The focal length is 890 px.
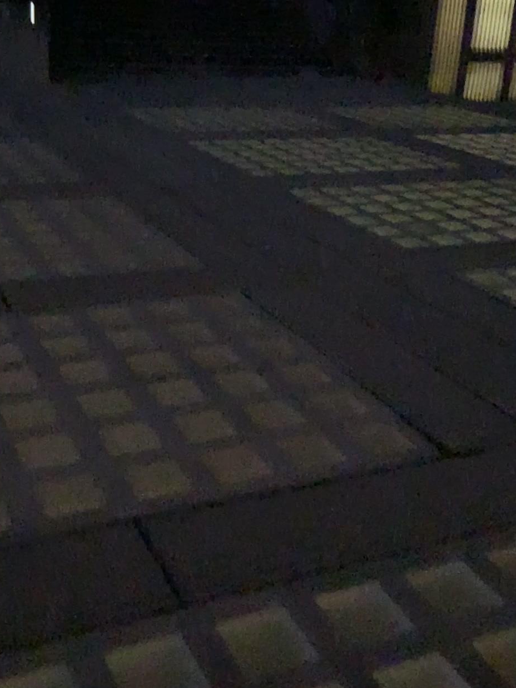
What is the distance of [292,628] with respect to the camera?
215 centimetres

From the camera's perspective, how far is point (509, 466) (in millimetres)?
2966

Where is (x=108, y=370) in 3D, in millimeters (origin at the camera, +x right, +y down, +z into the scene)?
(-582, 102, 3463)

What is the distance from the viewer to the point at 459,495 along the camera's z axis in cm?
278

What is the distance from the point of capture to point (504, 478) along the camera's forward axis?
9.48 feet

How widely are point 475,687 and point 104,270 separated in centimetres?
304

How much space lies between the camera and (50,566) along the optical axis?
231cm

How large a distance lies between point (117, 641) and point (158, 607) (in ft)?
0.47

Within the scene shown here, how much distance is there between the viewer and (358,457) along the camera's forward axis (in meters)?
2.97

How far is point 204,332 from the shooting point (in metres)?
3.89

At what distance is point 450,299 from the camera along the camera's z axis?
4593mm

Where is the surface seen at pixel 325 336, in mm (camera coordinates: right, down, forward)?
(300, -32, 3961)

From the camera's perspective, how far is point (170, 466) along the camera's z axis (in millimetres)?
2844

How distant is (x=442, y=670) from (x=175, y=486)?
0.98 metres

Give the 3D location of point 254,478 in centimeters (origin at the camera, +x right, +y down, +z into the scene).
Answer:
(-1, 42, 280)
